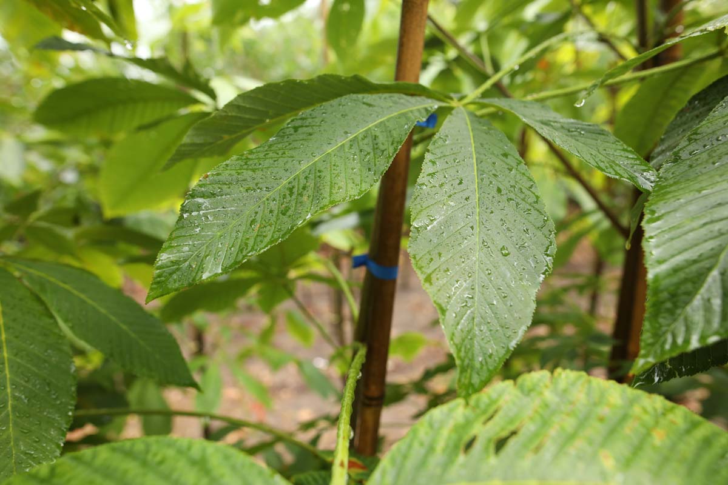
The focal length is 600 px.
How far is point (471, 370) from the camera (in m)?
0.22
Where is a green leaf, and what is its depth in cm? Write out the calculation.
Location: (283, 184)
Edges: (148, 297), (416, 97)
Size in the image = √((416 - 148)² + (297 - 97)²) = 334 px
Real size ≈ 14.1 cm
Depth = focal length × real size / size in the image = 600 × 14.1 / 334 = 25.3 cm
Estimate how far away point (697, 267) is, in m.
0.20
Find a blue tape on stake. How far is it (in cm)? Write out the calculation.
Location: (375, 267)
Edges: (353, 259), (396, 276)
Size in the image = √((396 - 353)² + (276 - 259)²) = 46 px
Real size ≈ 2.7 cm
Depth = focal length × real size / size in the image = 600 × 2.7 / 46 = 35.2 cm
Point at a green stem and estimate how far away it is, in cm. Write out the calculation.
Location: (201, 414)
Edges: (76, 410), (330, 460)
Size in the image = √((330 - 76)² + (460 - 410)²) = 259 px
Real size ≈ 16.6 cm
Depth = focal length × real size / size in the image = 600 × 16.6 / 259 = 38.5 cm
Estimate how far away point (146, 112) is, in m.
0.47
